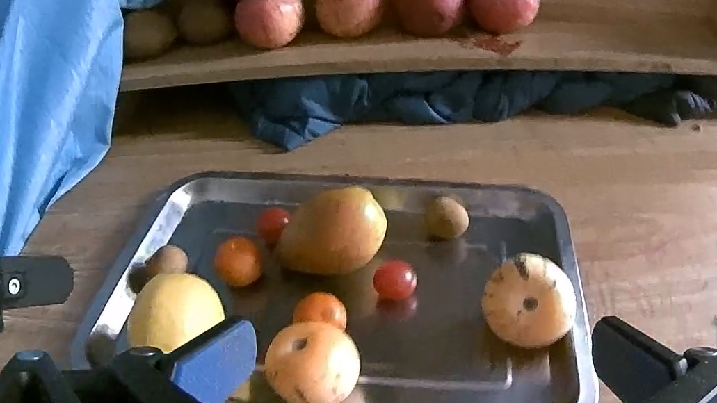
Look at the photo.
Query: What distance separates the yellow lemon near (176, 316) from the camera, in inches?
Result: Roughly 9.6 in.
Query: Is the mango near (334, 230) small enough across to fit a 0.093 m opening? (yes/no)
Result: yes
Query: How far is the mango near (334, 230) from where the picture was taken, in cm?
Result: Roughly 30.9 cm.
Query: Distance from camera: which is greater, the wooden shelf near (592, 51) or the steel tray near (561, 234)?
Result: Probably the wooden shelf.
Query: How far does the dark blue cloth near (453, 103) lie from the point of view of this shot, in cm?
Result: Looks like 47.6 cm.
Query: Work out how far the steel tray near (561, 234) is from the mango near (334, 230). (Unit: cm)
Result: The distance is about 15.2 cm.
